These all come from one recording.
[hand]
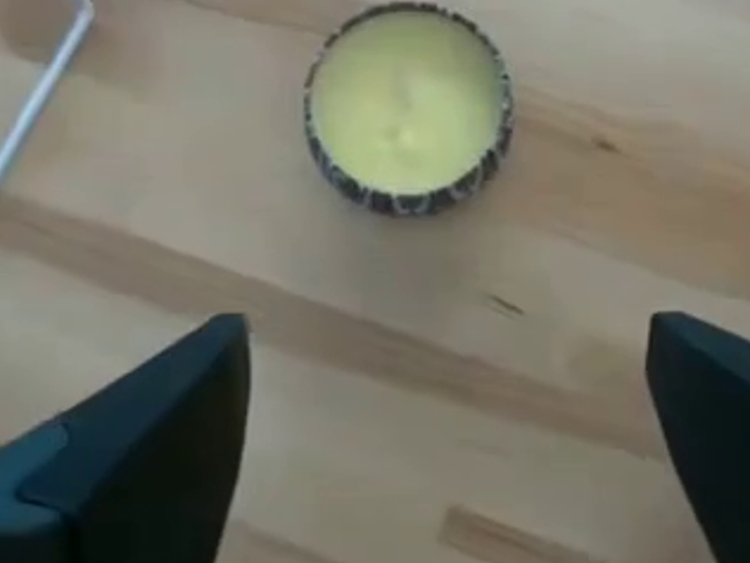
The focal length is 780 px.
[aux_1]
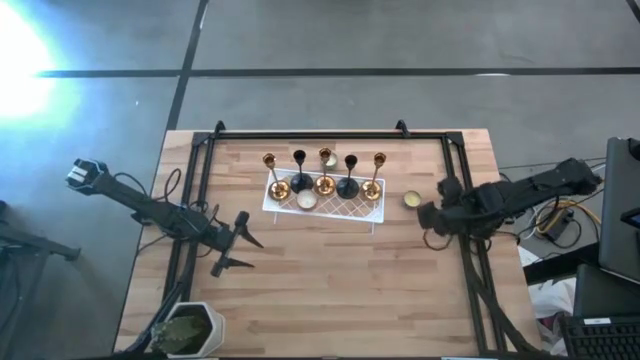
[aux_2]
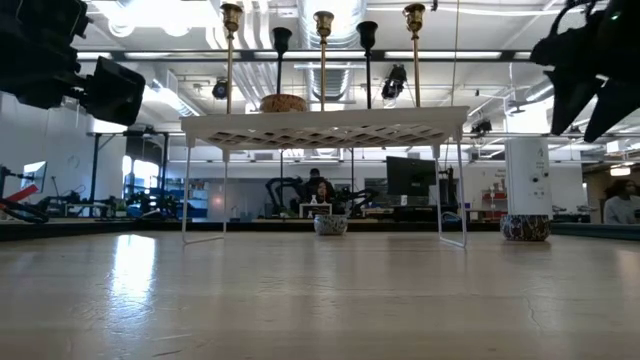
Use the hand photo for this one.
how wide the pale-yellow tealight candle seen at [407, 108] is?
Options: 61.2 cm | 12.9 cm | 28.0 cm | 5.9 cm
5.9 cm
